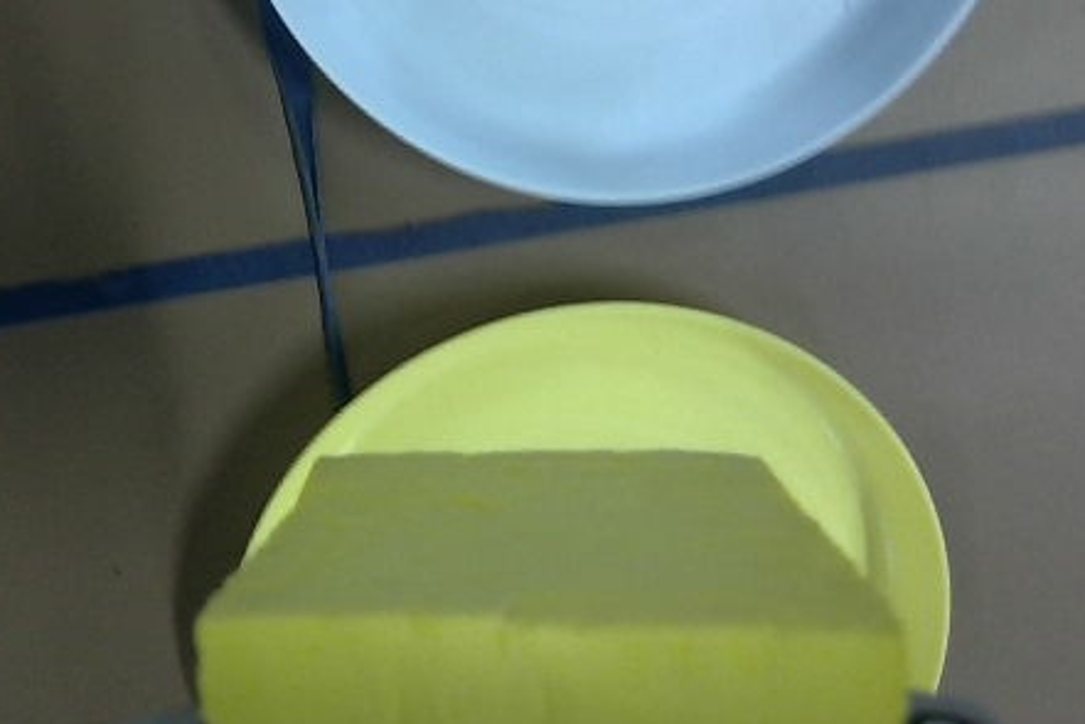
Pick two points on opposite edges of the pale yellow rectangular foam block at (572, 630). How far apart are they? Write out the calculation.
Actual span ≈ 6.2 cm
Edge pixels: (198, 630), (896, 630)
Span in pixels = 896 − 198 = 698 px
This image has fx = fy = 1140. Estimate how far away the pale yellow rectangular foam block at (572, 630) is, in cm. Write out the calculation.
Depth = focal length × actual span / span in pixels = 1140 × 6.2 / 698 = 10.1 cm
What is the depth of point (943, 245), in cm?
29.5
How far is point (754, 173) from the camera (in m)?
0.268
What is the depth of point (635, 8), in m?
0.272
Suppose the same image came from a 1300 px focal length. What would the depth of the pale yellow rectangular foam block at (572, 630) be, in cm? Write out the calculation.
Depth = focal length × actual span / span in pixels = 1300 × 6.2 / 698 = 11.5 cm
